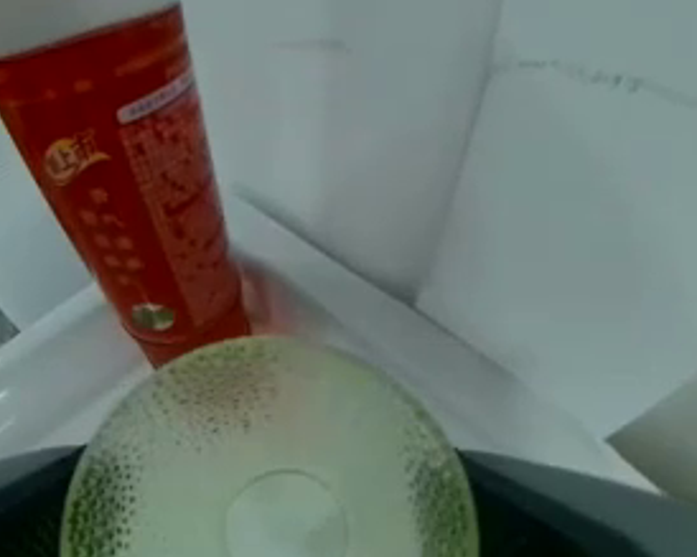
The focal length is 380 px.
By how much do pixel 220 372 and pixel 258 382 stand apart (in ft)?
0.033

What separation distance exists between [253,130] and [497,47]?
0.454 feet

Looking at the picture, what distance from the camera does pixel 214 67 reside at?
187mm

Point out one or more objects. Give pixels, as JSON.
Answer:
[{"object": "translucent green dimpled dish", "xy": [270, 540]}]

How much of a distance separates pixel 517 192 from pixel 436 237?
0.138 ft

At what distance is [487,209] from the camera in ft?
0.426

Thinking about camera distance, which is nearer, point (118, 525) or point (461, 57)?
point (118, 525)

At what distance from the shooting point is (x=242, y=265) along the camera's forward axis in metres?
0.211

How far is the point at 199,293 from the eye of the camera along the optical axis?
0.145m

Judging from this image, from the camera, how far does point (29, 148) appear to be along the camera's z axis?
3.08 inches

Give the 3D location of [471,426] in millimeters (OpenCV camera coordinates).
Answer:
(57, 66, 170)

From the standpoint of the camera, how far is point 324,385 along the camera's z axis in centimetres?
9.7

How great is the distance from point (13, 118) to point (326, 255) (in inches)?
6.52

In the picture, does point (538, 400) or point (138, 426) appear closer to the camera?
point (138, 426)

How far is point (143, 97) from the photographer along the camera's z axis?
84mm

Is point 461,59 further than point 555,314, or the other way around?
point 555,314

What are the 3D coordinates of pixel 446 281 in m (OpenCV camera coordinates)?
(0.041, 0.001, 0.163)

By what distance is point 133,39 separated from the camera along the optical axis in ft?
0.238
